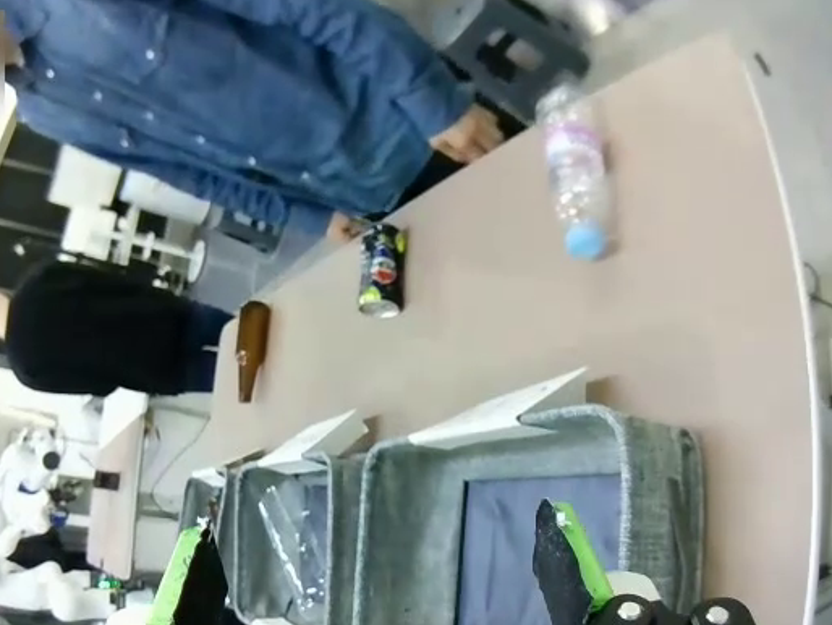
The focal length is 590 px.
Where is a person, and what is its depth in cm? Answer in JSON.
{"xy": [241, 89], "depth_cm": 64.5}
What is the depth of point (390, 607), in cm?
53.5
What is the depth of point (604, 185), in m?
0.47
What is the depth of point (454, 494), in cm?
56.2
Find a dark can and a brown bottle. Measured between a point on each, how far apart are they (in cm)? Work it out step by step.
Dark can: pixel (384, 272), depth ≈ 71.4 cm
Brown bottle: pixel (251, 353), depth ≈ 108.4 cm
Difference across the image ≈ 23.9 cm
Depth difference = 108.4 − 71.4 = 37.0 cm
Straight-line distance = √(difference across the image² + depth difference²) = √(23.9² + 37.0²) = 44.0 cm
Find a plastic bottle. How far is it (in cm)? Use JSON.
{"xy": [572, 172], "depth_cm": 46.2}
